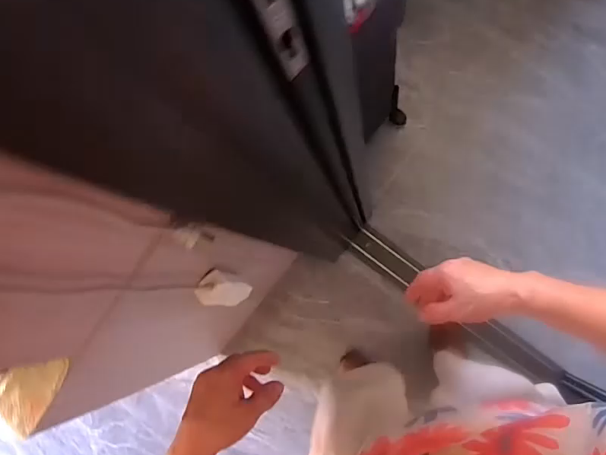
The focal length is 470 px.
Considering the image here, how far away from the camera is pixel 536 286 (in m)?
0.37

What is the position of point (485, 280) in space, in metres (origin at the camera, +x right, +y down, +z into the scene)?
(0.165, 0.050, 0.402)

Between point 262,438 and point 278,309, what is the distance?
14.25 inches

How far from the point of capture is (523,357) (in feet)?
3.67

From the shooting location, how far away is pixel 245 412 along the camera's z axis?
1.290ft

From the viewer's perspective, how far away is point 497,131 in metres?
1.19

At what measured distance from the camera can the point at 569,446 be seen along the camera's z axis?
0.21 m

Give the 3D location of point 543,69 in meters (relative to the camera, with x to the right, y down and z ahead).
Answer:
(0.675, -0.447, 1.146)

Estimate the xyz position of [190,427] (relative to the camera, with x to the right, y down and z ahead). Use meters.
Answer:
(-0.100, 0.170, 0.368)

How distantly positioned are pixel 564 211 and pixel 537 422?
3.474 feet

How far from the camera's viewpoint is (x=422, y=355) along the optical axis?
3.886 ft

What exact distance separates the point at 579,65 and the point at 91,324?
134.0 centimetres

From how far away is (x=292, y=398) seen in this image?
3.892 feet

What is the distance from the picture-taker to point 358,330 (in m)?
1.21

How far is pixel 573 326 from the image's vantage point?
0.35 metres
